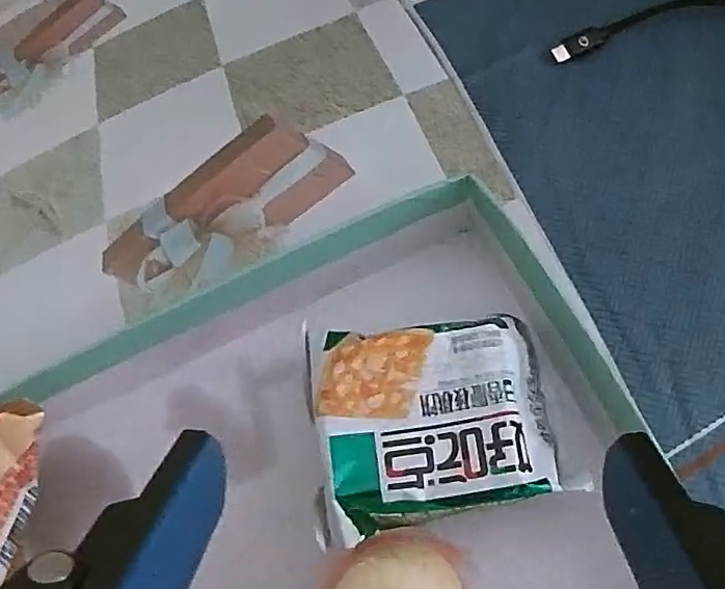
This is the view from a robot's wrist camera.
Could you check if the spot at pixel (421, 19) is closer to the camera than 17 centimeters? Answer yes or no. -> no
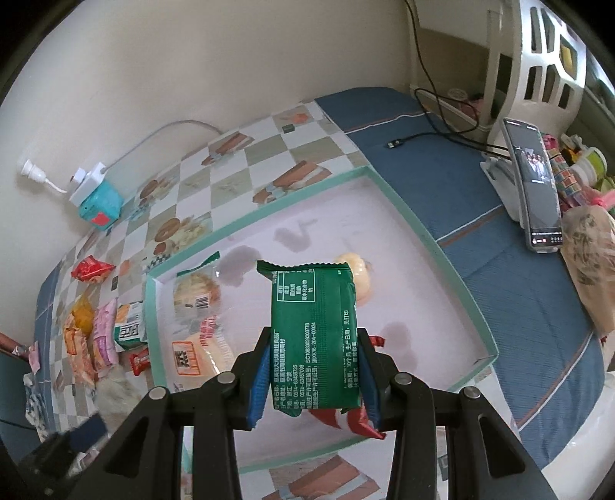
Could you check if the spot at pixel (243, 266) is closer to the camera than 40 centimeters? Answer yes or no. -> yes
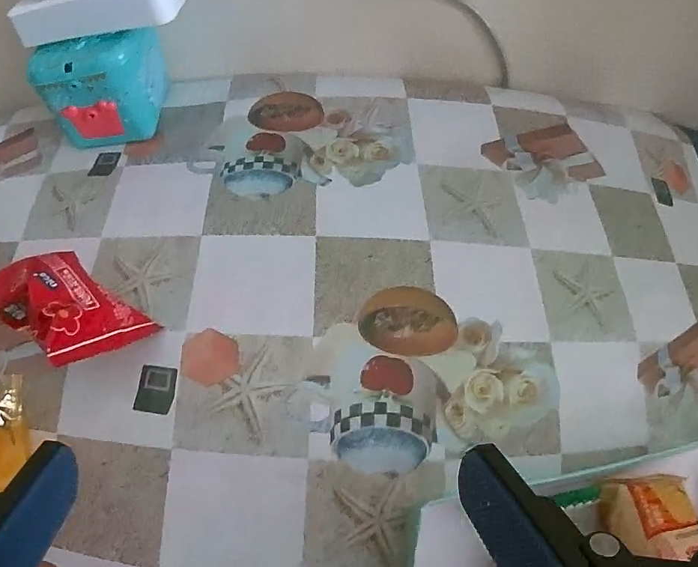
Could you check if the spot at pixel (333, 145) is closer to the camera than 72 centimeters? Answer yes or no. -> yes
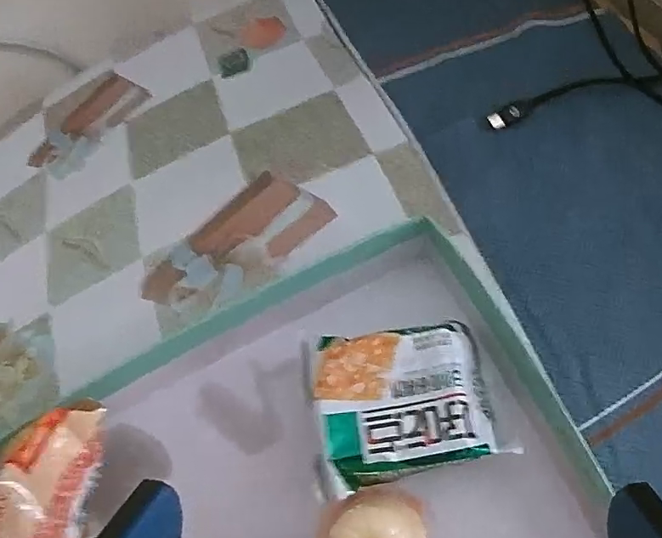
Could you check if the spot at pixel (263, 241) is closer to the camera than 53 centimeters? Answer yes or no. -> yes
